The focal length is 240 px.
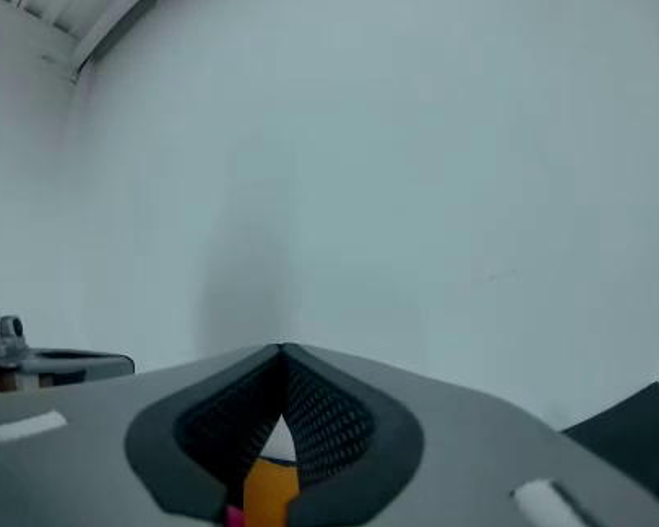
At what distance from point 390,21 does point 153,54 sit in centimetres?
100.2

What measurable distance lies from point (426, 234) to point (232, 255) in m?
0.43

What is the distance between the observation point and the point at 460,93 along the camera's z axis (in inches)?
16.08

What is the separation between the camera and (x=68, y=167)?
80.3cm

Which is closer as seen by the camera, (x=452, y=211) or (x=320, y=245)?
(x=452, y=211)

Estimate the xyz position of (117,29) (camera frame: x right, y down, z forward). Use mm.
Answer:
(-1264, -1419, 737)

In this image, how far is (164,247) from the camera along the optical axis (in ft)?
2.06

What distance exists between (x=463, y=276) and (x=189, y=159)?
74.3cm

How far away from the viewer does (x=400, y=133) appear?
0.45 meters

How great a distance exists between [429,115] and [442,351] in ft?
1.49

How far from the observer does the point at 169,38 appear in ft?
2.06

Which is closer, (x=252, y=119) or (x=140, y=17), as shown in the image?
(x=252, y=119)

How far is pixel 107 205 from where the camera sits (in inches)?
28.25

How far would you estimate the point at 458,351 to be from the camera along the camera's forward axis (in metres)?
0.44

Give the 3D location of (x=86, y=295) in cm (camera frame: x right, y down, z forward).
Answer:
(-105.2, 18.7, 77.7)

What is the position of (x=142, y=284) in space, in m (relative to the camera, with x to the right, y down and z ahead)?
(-0.604, 0.088, 0.665)

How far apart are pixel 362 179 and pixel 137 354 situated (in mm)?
912

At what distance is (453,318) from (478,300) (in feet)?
0.18

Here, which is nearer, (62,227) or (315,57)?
(315,57)

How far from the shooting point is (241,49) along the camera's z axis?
53.7cm

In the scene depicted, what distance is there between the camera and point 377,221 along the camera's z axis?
1.544 ft
